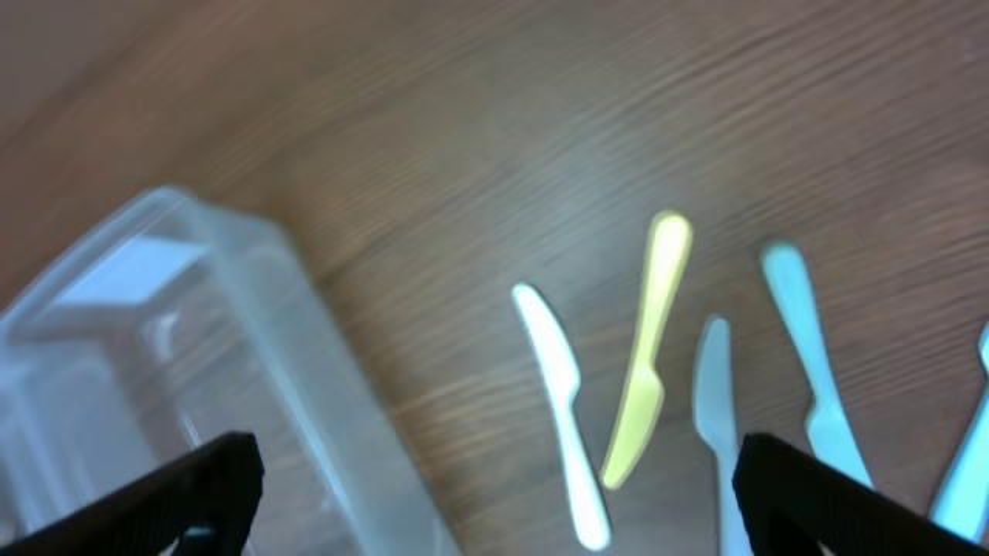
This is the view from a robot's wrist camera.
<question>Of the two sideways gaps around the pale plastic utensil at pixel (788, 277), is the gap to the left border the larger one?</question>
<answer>Yes.</answer>
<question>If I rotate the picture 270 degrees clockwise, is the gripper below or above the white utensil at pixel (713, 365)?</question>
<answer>Below.</answer>
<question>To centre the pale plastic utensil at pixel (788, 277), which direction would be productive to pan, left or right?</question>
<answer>Right.</answer>
